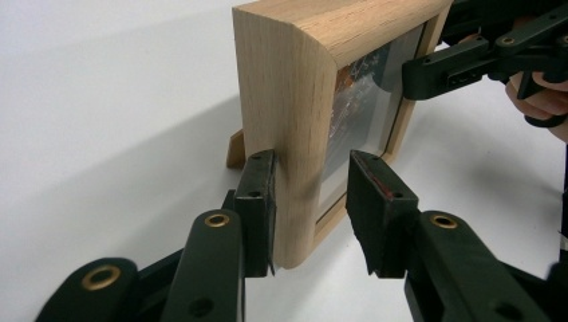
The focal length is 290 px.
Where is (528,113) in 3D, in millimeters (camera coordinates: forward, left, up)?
(215, -184, 35)

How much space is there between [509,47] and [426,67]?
3.4 cm

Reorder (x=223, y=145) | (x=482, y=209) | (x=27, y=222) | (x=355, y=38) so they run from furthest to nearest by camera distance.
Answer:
(x=482, y=209), (x=223, y=145), (x=27, y=222), (x=355, y=38)

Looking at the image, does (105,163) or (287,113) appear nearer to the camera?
(287,113)

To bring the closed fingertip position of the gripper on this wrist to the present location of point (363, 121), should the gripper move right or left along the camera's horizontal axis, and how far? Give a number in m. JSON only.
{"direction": "right", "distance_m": 0.033}

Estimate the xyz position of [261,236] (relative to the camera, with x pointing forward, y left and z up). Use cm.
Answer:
(7.5, 0.5, -2.0)

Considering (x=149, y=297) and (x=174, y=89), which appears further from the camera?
(x=174, y=89)

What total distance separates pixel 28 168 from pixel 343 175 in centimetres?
16.3

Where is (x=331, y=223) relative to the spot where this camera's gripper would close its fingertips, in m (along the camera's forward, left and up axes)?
(0.053, -0.017, -0.029)

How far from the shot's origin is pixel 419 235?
67mm

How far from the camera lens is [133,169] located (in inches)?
6.37

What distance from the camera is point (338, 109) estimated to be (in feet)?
0.391

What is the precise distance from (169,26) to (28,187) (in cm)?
15.9

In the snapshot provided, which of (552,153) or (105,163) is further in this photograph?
(552,153)

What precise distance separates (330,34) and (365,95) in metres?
0.070

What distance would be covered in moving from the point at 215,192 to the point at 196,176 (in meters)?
0.015

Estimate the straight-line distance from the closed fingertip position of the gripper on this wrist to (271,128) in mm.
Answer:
25

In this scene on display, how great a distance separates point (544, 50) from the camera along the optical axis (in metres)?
0.131

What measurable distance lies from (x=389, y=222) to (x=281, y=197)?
0.047 m

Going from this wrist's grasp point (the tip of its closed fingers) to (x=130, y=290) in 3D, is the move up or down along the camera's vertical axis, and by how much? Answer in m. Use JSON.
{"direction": "down", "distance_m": 0.018}

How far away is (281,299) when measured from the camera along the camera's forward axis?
151 millimetres

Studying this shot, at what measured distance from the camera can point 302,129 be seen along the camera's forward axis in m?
0.092

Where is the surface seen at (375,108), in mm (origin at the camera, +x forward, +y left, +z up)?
(163, -52, 29)

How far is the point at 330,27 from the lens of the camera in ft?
0.273

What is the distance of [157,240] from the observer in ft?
0.480

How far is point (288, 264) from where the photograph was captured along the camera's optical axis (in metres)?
0.147

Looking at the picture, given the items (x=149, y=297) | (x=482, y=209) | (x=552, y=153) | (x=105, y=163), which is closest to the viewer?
(x=149, y=297)
